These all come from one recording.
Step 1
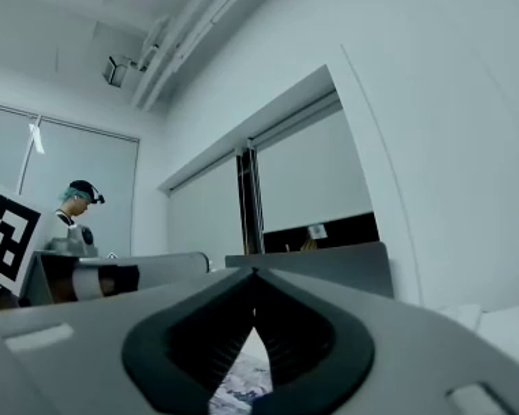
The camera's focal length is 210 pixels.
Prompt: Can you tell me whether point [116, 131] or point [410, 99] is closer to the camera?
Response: point [410, 99]

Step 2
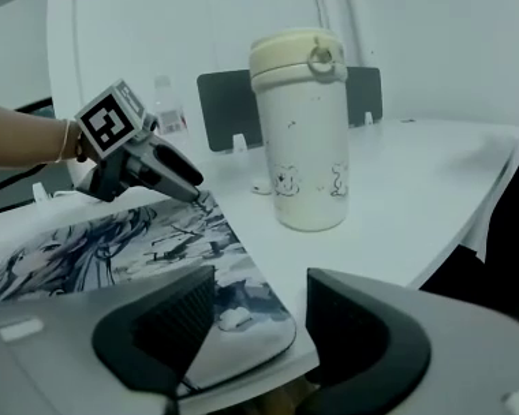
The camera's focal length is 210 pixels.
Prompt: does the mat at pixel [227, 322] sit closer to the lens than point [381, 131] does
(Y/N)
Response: Y

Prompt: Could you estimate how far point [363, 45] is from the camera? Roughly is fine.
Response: approx. 0.7 m

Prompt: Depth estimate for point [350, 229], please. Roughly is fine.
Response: approx. 0.2 m

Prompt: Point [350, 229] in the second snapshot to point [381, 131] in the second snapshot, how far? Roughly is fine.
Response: approx. 0.6 m

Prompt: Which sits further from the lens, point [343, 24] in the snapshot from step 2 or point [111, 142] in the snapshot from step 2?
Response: point [343, 24] in the snapshot from step 2

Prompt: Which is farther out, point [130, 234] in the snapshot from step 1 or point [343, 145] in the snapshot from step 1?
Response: point [130, 234] in the snapshot from step 1

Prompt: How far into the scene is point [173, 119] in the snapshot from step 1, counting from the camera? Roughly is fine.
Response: approx. 2.1 m

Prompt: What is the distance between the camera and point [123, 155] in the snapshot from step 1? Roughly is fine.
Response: approx. 2.0 m

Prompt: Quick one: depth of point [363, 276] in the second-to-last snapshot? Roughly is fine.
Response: approx. 0.6 m

